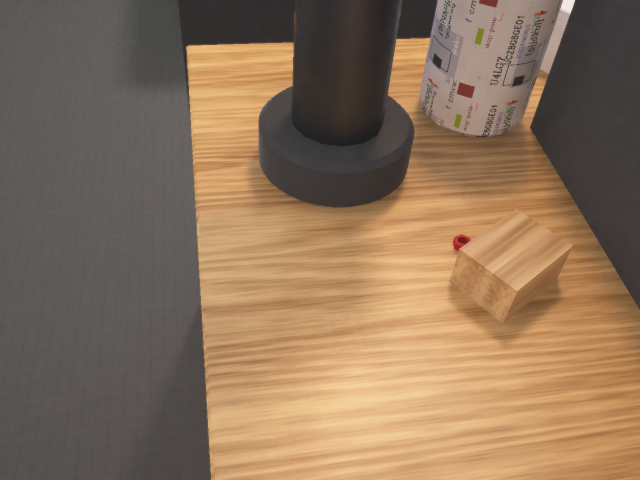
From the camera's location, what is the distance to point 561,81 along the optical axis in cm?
42.8

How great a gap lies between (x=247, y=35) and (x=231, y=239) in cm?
51.5

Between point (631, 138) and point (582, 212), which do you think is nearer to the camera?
point (631, 138)

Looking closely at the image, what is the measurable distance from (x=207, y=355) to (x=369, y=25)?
0.190 m

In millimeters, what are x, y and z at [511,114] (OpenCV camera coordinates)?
(135, -88, 449)

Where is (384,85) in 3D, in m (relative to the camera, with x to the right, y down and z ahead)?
(0.038, -0.090, 0.373)

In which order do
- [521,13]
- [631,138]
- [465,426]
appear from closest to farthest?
[465,426]
[631,138]
[521,13]

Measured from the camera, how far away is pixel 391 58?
369 mm

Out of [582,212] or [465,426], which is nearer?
[465,426]

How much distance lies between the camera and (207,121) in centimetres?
45.7

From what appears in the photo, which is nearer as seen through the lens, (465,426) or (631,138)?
(465,426)

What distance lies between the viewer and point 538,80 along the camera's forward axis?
52.5 centimetres

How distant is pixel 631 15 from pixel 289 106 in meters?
0.205

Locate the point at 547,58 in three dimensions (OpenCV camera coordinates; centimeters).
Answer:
(18.7, -14.9, 52.5)

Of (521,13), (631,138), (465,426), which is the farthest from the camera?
(521,13)

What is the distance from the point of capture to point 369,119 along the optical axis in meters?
0.382

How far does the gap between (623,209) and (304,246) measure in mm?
185

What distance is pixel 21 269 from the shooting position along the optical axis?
1.185 meters

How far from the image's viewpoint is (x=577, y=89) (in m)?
0.409

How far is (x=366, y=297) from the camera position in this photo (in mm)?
351

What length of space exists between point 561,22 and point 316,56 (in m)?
0.254

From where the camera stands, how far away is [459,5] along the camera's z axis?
0.403m

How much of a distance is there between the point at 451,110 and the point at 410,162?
5.0 centimetres
